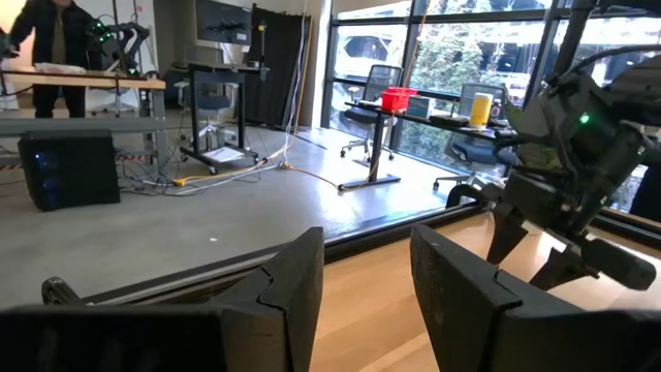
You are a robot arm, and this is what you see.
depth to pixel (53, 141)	2.06 metres
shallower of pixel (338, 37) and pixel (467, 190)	pixel (467, 190)
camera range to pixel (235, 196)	2.64 metres
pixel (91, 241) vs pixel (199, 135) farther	pixel (199, 135)
